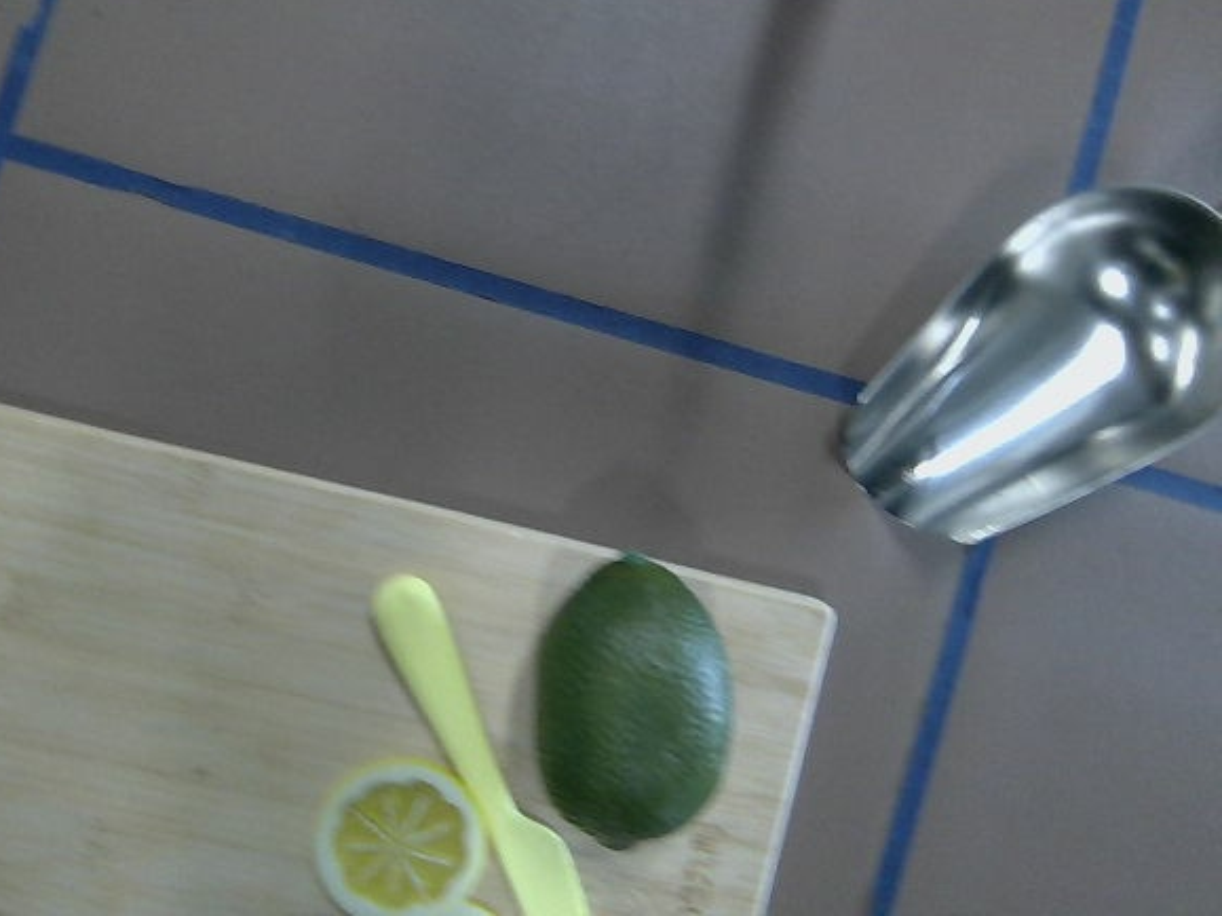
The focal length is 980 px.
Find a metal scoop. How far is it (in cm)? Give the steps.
Position in the image: (1068, 366)
Endpoints: (970, 279), (1148, 463)
Apparent size = √((1148 − 970)² + (463 − 279)²) = 256 px
Actual size ≈ 9.2 cm
Distance = focal length × actual size / apparent size = 980 × 9.2 / 256 = 35.2 cm
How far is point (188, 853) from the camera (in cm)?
34.0
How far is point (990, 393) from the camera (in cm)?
35.8
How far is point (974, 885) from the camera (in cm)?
37.3
